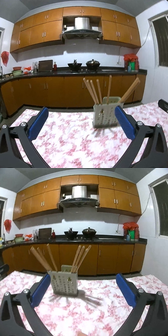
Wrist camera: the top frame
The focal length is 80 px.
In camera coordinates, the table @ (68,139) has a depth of 0.278 m.
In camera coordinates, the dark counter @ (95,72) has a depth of 1.577 m.
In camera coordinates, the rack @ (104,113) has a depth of 0.329 m.
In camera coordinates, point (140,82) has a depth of 1.569 m.
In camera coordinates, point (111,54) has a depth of 1.949 m.
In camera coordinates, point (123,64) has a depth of 2.025 m.
